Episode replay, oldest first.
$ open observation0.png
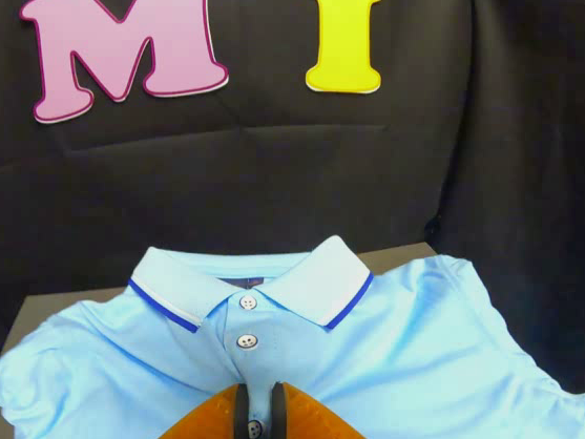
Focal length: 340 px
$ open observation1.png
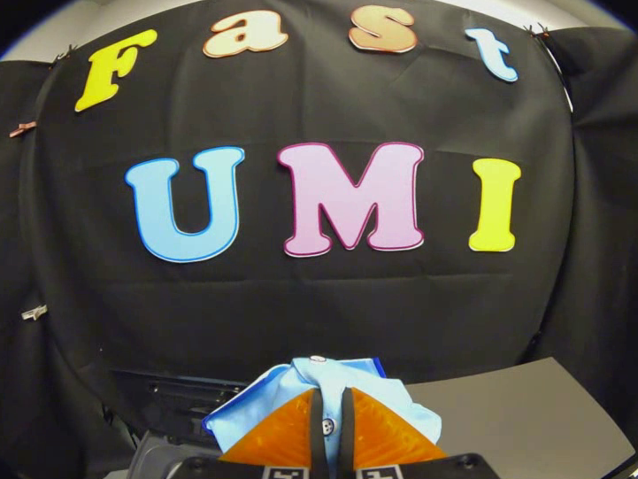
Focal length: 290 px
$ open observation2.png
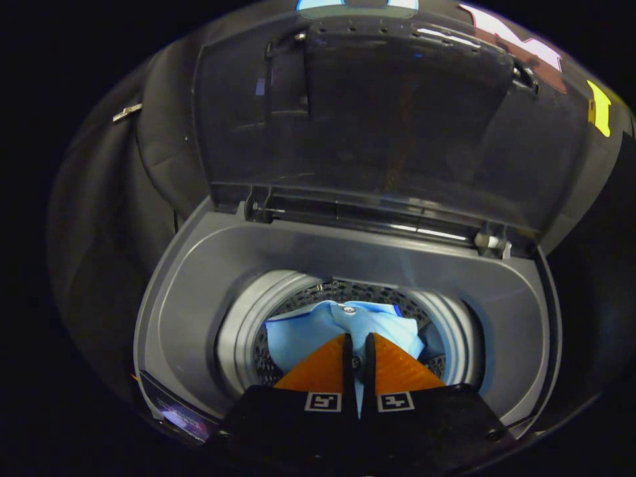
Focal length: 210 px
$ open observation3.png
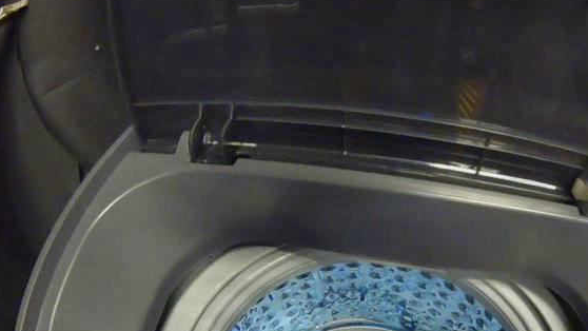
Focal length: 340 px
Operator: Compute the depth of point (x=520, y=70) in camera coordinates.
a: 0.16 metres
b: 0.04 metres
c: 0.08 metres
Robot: a
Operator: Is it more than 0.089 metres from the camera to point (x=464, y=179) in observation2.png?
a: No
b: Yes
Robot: b
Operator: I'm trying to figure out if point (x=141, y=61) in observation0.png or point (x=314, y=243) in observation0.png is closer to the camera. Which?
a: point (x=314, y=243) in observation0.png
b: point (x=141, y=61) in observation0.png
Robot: b
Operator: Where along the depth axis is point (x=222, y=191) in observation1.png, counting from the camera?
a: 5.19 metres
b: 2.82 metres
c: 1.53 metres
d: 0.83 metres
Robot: d
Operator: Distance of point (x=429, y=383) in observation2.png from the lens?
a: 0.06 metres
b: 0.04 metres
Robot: a
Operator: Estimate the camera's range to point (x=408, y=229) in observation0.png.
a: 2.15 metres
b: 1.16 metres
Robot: b
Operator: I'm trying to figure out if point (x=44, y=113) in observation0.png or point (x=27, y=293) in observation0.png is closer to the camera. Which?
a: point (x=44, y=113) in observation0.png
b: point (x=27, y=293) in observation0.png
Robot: a
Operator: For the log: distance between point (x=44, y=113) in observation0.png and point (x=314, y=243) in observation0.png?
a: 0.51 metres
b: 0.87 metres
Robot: b
